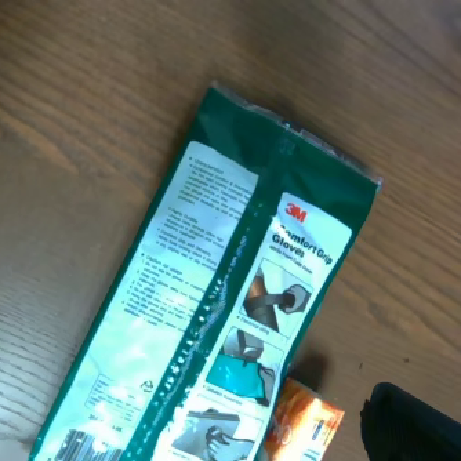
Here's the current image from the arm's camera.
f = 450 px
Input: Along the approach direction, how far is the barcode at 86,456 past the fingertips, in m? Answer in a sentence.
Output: The approach depth from the fingertips to the barcode at 86,456 is about 0.123 meters.
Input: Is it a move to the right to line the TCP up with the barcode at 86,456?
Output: no
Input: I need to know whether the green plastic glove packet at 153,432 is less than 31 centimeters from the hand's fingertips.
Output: yes
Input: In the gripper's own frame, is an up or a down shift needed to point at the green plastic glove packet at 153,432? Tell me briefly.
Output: It's down.
